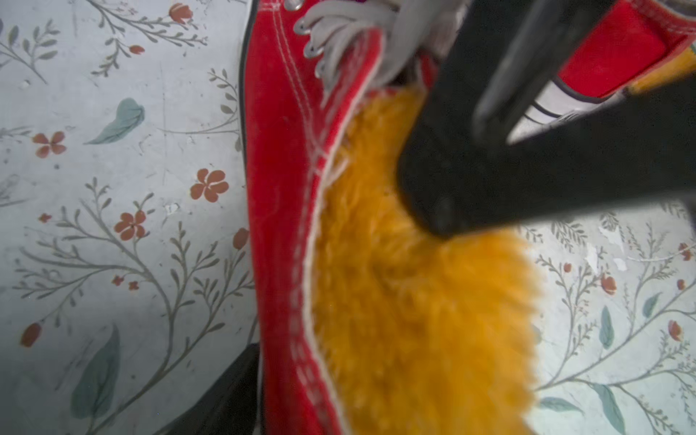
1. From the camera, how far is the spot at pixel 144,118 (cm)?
11.9 centimeters.
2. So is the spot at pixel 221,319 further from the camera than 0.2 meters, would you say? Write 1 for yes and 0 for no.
0
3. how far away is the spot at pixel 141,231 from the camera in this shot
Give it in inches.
4.3 inches.
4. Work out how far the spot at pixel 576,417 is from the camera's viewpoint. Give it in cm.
13.6 centimeters.
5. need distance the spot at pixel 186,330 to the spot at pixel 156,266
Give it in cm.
2.9 centimeters.
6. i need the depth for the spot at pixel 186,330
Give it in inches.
4.2 inches.
